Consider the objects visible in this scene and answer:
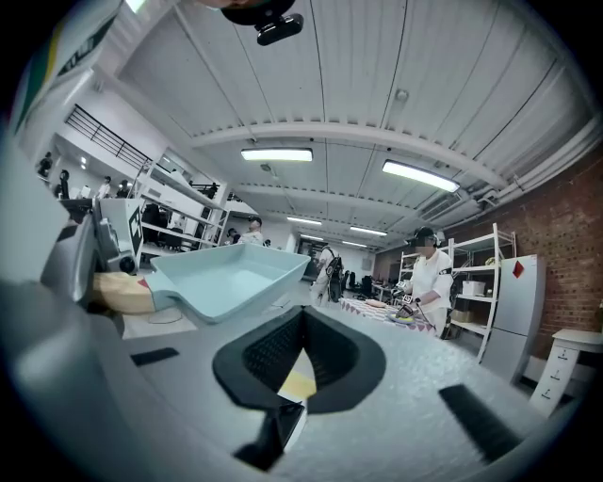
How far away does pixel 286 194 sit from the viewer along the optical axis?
3.845m

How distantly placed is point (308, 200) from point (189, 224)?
15.875 feet

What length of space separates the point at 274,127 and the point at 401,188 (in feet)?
8.677

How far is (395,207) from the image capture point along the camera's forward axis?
10.547ft

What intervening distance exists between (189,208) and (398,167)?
22.753 feet

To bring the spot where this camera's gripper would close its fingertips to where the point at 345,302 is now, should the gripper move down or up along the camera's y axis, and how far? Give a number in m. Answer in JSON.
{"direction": "down", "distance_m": 0.645}

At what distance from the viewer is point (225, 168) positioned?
3258 millimetres

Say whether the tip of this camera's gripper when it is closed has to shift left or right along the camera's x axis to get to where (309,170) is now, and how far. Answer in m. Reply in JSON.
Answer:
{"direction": "right", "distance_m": 0.142}

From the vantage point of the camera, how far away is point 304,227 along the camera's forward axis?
5916 mm

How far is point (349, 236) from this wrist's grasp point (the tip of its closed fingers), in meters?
5.849

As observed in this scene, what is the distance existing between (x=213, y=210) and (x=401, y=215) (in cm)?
499.0

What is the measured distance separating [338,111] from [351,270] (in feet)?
19.038

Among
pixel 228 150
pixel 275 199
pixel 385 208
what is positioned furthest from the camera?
pixel 275 199

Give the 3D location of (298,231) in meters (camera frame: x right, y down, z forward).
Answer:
(-0.209, -0.301, 6.153)

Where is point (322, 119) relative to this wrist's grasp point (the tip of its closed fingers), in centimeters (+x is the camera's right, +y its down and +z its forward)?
(27.0, -164.5, 146.4)

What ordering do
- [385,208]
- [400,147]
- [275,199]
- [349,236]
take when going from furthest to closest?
[349,236] > [275,199] > [385,208] > [400,147]

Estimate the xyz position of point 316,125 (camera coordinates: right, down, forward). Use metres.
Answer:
(0.175, -1.509, 1.618)

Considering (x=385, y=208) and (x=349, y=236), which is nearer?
(x=385, y=208)

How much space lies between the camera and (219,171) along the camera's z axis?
3308 millimetres

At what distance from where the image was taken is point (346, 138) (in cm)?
160.1

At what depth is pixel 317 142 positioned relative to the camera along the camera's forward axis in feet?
6.609

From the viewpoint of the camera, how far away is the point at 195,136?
2.096m

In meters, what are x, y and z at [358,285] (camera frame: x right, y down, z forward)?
(2.454, 2.116, 5.903)

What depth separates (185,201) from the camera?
510.4 centimetres

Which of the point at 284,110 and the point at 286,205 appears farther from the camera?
the point at 286,205

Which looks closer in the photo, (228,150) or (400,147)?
(400,147)

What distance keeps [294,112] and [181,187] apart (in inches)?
100.12
